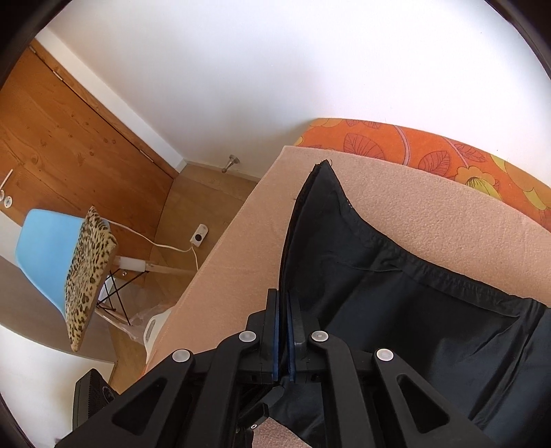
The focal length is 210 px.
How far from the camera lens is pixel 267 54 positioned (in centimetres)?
25.0

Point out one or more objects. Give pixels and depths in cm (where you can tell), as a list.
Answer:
- leopard-print cushion (88, 276)
- orange floral mattress (430, 155): 19.7 cm
- blue chair (45, 255)
- blanket (448, 214): 16.0 cm
- pants (396, 310): 14.9 cm

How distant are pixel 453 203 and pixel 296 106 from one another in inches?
12.32

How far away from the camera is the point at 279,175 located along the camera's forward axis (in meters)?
0.297

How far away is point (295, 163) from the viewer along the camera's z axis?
29.3cm

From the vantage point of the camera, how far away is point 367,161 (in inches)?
9.26

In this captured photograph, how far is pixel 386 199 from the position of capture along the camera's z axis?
0.664ft

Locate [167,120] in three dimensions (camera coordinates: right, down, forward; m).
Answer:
(-0.486, -0.525, 0.758)

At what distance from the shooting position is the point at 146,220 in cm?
107.7

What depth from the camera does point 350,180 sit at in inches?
9.26

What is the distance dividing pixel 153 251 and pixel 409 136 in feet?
3.936

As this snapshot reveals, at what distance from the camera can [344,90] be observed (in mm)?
246

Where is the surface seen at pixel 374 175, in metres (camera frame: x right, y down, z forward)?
(0.115, -0.072, 0.222)

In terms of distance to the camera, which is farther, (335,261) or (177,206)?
(177,206)

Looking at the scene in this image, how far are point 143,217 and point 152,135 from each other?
50.4cm

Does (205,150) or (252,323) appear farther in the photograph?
(205,150)

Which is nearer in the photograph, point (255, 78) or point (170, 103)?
point (255, 78)

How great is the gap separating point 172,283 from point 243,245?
0.738 meters
